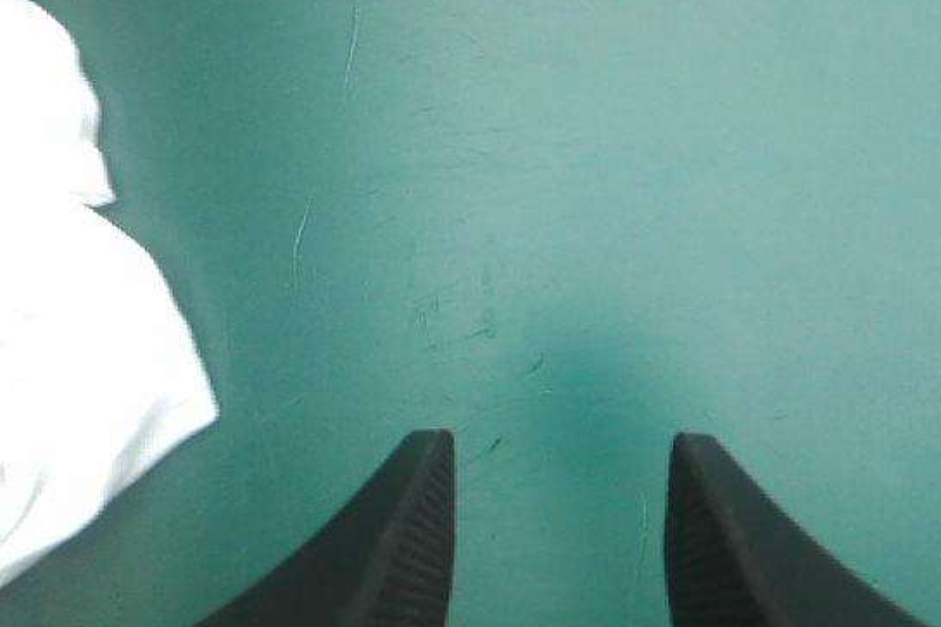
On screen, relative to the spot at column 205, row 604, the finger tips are higher.
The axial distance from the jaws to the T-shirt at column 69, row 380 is 16.1 centimeters.
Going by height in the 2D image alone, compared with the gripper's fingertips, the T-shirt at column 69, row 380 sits higher.
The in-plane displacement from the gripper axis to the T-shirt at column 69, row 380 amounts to 16.8 centimeters to the left and 6.8 centimeters down.
